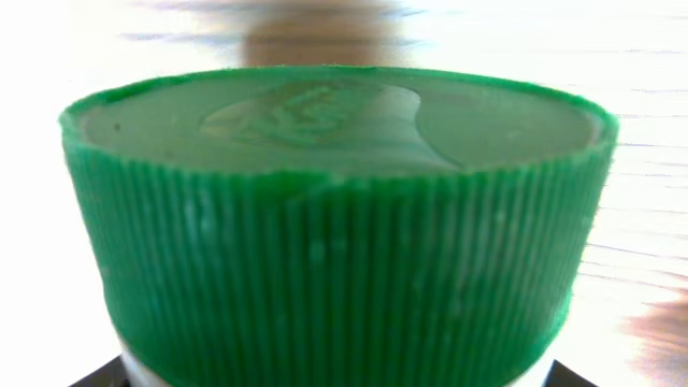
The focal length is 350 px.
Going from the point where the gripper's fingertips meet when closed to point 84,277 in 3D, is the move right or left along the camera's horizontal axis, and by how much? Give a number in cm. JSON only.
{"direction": "left", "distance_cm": 9.1}

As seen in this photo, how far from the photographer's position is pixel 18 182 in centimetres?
10.7

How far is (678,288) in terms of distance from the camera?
0.431 feet

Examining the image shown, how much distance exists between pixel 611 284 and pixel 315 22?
140mm

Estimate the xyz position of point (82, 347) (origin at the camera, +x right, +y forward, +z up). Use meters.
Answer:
(-0.102, 0.137, -0.062)

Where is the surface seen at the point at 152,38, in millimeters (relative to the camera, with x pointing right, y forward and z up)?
(-50, 91, 41)

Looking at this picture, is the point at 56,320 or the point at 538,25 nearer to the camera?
the point at 538,25

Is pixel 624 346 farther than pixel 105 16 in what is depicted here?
Yes

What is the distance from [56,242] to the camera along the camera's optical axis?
4.58 inches

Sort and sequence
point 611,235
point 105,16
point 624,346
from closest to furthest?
point 105,16, point 611,235, point 624,346

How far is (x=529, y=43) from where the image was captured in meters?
0.09

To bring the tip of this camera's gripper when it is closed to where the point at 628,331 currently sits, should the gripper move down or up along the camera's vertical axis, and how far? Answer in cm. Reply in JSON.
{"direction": "down", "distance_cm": 2.2}

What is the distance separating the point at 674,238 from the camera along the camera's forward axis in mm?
122

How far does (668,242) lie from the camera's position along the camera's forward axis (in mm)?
122

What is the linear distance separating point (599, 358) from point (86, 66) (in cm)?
21.4

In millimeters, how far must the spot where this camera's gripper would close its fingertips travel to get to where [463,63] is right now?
78

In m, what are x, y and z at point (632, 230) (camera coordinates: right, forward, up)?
(0.101, 0.120, -0.013)

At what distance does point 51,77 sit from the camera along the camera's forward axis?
9.4cm

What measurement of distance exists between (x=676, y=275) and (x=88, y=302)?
0.716ft

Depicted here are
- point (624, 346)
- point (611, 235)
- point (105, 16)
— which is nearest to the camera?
point (105, 16)

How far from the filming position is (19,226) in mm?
113

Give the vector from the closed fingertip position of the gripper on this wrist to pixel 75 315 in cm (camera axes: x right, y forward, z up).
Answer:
(-9.9, 3.5, -1.1)

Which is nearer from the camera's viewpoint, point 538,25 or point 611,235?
point 538,25

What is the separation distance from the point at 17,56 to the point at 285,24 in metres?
0.07

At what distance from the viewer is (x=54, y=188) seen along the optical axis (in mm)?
108

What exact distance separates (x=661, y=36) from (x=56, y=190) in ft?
0.59

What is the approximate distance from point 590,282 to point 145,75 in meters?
0.16
